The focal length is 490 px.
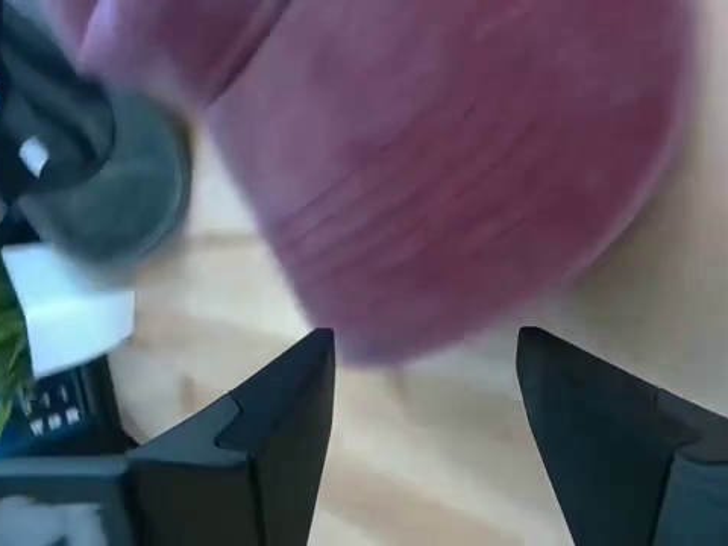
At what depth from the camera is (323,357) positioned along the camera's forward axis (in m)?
0.092

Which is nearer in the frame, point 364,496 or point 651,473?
point 651,473

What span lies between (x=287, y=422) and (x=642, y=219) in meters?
0.080

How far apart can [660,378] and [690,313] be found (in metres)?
0.016

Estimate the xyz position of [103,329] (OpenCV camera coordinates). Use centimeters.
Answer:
(-18.5, 4.0, 35.7)

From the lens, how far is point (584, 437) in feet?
0.248

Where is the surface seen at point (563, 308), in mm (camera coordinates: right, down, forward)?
(48, 9, 115)

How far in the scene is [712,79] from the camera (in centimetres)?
8.4

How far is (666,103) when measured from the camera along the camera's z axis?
8.9 centimetres

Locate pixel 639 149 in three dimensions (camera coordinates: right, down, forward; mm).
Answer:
(54, -24, 94)

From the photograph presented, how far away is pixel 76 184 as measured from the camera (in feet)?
1.039

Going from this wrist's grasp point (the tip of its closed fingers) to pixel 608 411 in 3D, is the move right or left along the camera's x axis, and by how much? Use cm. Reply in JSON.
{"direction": "right", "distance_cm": 1.9}

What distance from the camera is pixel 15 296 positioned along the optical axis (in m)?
0.317

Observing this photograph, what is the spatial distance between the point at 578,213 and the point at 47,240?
1.163 feet

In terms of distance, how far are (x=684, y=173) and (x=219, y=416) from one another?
9.2cm

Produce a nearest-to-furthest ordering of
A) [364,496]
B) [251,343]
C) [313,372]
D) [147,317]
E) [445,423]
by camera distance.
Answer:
[313,372], [445,423], [364,496], [251,343], [147,317]

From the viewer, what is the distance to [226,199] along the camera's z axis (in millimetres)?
236

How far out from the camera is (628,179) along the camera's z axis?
96 mm

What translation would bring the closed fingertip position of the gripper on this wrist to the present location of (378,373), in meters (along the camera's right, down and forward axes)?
(-0.010, 0.017, 0.068)

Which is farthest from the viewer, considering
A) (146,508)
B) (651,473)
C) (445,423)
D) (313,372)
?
(445,423)

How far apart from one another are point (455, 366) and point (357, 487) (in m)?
0.089

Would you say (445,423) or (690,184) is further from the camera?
(445,423)

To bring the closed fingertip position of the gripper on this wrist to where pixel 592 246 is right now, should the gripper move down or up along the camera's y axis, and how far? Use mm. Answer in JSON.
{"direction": "up", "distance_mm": 24}

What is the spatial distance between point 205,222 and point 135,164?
6.4 cm

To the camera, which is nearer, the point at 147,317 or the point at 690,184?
the point at 690,184

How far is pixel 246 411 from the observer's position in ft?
0.230

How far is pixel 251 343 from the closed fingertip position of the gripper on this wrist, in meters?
0.160
